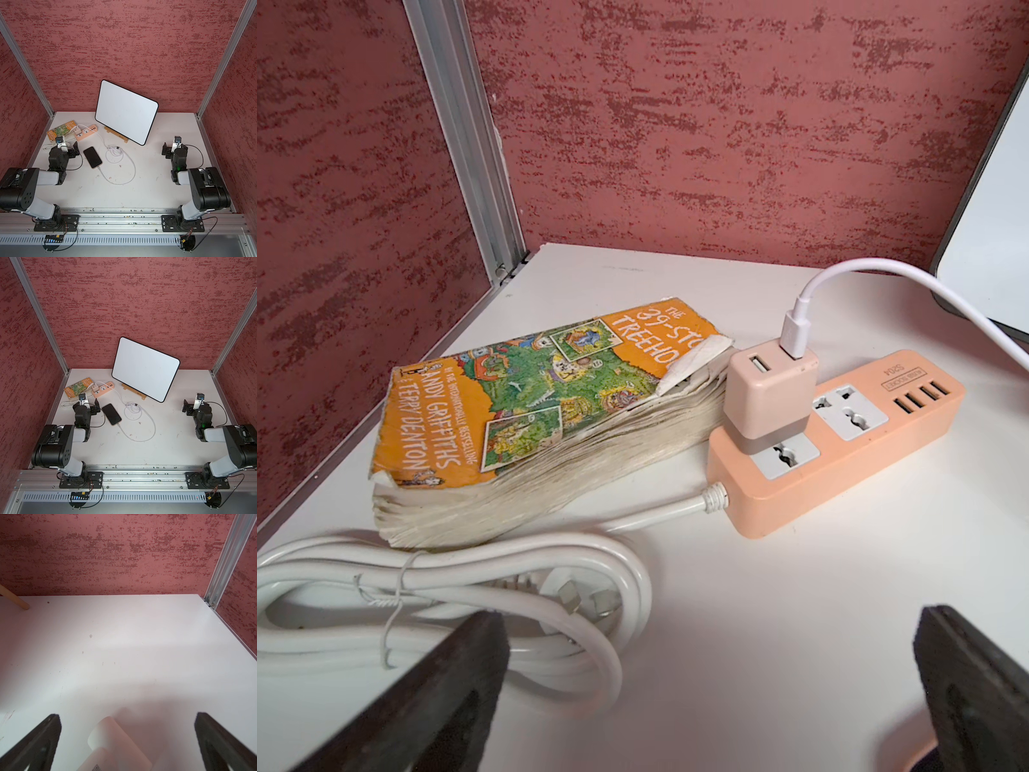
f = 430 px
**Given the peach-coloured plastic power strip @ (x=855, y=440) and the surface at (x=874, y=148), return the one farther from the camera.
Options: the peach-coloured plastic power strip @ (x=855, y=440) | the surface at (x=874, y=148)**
the surface at (x=874, y=148)

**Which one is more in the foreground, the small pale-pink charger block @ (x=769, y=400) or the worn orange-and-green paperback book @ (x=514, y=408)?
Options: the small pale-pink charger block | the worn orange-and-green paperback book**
the small pale-pink charger block

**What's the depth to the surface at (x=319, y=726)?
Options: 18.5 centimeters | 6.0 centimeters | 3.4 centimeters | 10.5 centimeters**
18.5 centimeters

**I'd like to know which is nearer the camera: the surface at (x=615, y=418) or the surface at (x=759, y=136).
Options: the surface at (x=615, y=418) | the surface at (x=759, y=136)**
the surface at (x=615, y=418)

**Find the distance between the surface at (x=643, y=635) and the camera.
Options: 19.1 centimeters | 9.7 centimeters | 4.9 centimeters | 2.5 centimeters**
19.1 centimeters

